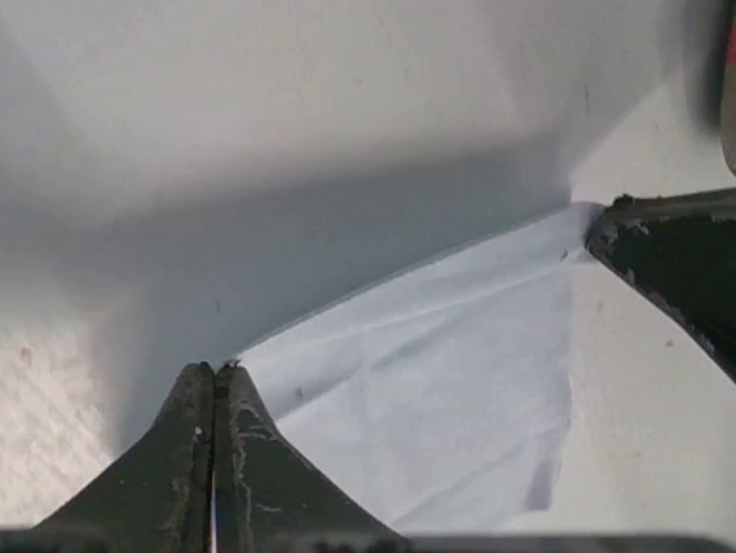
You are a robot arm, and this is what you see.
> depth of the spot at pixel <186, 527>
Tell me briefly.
It's roughly 76 mm from the lens.
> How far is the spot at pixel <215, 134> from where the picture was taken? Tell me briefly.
154 mm from the camera.
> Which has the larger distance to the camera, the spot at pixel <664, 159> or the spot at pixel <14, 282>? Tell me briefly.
The spot at pixel <664, 159> is farther.
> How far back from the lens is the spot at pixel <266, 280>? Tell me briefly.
Looks like 174 mm.
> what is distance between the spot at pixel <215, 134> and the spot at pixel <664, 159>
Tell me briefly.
Around 146 mm, point to point.
